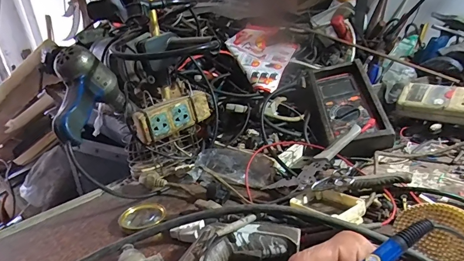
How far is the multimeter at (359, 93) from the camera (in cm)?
65.1
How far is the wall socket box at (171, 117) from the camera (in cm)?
59.5
